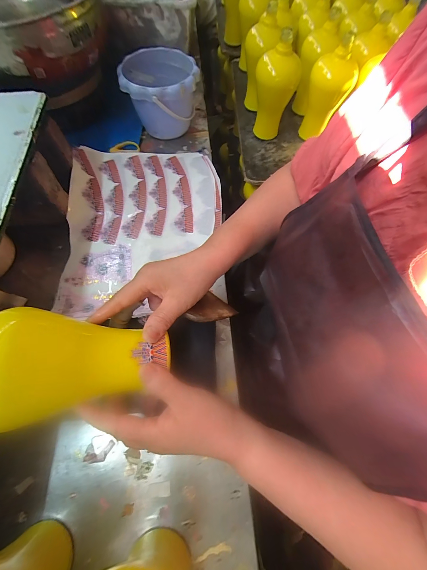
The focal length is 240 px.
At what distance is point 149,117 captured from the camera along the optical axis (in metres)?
0.496

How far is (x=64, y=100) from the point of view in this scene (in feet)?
1.620

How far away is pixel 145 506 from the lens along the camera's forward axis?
0.934 ft

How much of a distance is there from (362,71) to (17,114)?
71.3cm

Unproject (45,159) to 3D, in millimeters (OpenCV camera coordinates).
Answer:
(-265, -197, 373)

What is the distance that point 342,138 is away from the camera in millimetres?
213

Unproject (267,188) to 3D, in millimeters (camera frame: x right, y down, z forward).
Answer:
(80, -144, 350)

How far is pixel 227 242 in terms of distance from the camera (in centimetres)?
28.3

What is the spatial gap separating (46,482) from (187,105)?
25.97 inches

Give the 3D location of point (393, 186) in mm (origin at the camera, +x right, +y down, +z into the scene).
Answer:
(134, -73, 174)

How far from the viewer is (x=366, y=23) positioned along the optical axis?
0.639 m

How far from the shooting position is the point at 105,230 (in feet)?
1.442

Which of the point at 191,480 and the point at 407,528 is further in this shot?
the point at 191,480

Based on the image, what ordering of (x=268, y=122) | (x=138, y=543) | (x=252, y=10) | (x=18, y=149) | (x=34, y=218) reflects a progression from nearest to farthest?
(x=138, y=543) → (x=18, y=149) → (x=34, y=218) → (x=268, y=122) → (x=252, y=10)

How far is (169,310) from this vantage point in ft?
0.846

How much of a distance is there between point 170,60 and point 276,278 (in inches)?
22.40

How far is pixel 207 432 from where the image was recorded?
22.2 cm

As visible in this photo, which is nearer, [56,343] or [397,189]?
[397,189]

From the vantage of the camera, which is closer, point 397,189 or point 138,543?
point 397,189

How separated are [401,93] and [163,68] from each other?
0.570 m

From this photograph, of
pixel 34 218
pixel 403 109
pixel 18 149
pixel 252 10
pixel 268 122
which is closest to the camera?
pixel 403 109

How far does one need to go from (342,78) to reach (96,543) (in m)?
0.904

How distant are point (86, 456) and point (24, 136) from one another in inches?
17.74
